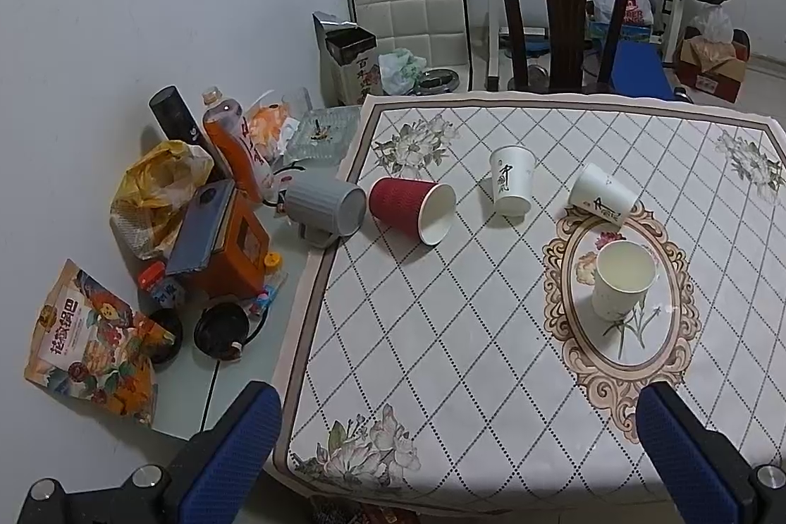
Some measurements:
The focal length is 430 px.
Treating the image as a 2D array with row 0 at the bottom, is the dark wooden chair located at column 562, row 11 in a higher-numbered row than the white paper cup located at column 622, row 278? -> yes
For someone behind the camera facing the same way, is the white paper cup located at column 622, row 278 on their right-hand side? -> yes
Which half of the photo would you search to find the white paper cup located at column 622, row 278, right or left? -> right
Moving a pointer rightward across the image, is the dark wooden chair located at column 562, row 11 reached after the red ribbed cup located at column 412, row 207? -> yes
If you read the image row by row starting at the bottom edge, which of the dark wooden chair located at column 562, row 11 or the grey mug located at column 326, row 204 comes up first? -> the grey mug
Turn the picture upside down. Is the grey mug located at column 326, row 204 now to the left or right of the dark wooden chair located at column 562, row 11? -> right
